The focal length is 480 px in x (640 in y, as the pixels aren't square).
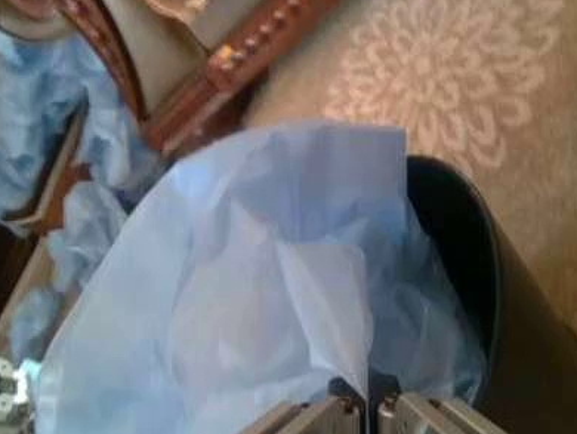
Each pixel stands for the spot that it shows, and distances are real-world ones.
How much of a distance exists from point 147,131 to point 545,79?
848 millimetres

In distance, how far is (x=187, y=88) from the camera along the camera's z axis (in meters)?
1.053

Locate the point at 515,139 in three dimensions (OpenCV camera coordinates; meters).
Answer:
(0.296, -0.075, 0.604)

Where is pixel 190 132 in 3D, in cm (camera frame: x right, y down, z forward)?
(-22.3, -14.4, 112.7)

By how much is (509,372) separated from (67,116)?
146.0 cm

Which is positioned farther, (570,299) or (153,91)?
(153,91)

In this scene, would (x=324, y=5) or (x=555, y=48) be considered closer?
(x=555, y=48)

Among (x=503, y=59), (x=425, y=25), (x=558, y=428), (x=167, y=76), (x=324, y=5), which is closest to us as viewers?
(x=558, y=428)

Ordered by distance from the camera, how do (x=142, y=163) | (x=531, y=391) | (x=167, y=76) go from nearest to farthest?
(x=531, y=391) < (x=167, y=76) < (x=142, y=163)

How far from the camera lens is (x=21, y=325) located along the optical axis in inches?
56.63

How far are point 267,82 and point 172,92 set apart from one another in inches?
8.43

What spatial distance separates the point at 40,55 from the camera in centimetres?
139.6

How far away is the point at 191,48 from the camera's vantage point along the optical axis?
999 mm

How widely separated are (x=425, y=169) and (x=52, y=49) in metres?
1.292

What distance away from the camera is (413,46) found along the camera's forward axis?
2.660 ft

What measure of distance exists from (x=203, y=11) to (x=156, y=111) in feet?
0.815

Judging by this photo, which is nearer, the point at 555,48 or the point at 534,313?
the point at 534,313

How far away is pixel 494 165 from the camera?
24.20 inches

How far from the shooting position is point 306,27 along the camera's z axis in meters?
0.948

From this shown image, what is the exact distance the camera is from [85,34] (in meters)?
0.984

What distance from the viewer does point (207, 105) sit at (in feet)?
3.505

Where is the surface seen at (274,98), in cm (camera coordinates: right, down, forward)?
(-3.0, -19.9, 109.1)

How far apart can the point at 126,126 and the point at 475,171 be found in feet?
3.078
